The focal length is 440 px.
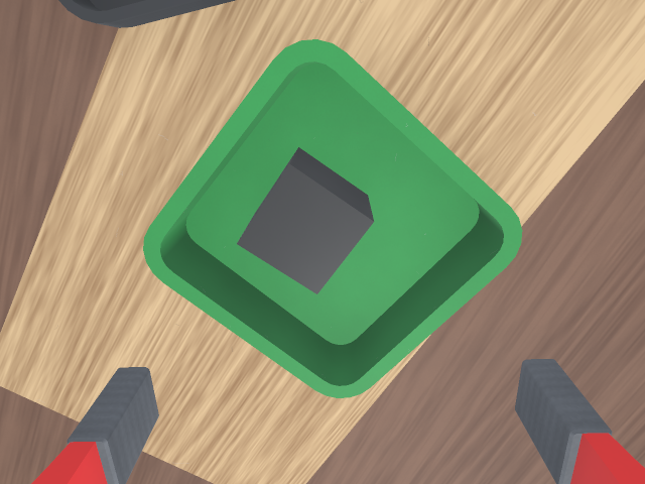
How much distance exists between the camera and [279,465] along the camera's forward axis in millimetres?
297

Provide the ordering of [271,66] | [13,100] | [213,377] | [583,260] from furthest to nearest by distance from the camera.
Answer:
[213,377]
[583,260]
[13,100]
[271,66]

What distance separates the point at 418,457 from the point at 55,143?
28.7cm

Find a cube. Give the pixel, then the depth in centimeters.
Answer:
(307, 222), 18.5 centimeters

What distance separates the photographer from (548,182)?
221 millimetres

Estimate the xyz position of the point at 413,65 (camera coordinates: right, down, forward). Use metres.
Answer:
(0.042, -0.082, 0.203)

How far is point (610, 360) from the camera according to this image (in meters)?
0.258

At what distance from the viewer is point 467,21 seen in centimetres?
19.6

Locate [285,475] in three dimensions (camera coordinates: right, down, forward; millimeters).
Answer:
(-25, 161, 300)

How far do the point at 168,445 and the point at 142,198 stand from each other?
0.565ft

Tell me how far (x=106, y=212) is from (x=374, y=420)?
204 millimetres

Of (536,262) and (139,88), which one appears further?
(536,262)

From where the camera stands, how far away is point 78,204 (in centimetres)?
23.4

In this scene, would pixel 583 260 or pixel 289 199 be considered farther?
pixel 583 260

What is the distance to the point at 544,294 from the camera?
244 millimetres

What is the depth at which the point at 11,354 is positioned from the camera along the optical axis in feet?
0.891

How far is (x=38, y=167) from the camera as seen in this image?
0.228 meters

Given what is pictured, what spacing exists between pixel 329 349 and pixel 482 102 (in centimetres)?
15.3

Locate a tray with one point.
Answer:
[389,266]
